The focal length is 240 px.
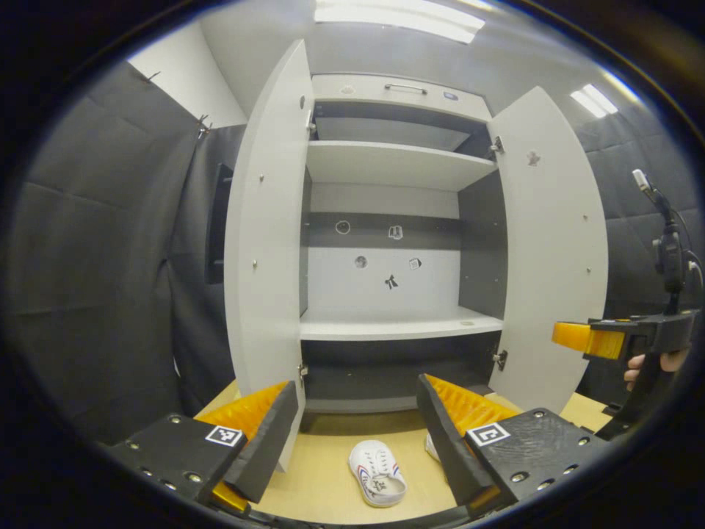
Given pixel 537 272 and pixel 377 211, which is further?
pixel 377 211

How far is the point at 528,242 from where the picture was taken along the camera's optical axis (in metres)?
0.404

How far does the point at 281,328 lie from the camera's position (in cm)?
31.9

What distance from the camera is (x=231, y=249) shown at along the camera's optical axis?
185mm

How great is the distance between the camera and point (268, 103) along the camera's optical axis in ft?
0.628

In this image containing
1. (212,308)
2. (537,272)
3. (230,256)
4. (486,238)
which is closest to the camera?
(230,256)

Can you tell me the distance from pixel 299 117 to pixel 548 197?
521 mm

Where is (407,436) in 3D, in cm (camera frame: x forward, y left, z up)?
(40.1, -12.7, -46.4)

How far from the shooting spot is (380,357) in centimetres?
67.9

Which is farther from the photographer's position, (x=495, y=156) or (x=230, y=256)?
(x=495, y=156)

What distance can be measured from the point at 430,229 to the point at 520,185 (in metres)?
0.354

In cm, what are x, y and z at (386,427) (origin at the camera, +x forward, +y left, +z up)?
(45.0, -8.3, -46.2)

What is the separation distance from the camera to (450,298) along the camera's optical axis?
721 mm

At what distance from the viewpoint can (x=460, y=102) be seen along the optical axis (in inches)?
18.30

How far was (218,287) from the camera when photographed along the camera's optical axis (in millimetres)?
859

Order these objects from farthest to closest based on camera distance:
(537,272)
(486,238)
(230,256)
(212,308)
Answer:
1. (212,308)
2. (486,238)
3. (537,272)
4. (230,256)

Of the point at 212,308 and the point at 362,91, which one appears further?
the point at 212,308

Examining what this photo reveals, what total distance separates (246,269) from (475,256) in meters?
0.635

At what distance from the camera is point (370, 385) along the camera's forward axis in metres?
0.523

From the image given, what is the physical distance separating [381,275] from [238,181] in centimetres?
59.0

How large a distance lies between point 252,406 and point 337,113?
0.722 metres

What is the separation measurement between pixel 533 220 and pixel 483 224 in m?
0.207

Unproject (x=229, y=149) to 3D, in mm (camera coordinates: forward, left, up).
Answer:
(905, 605, 638)
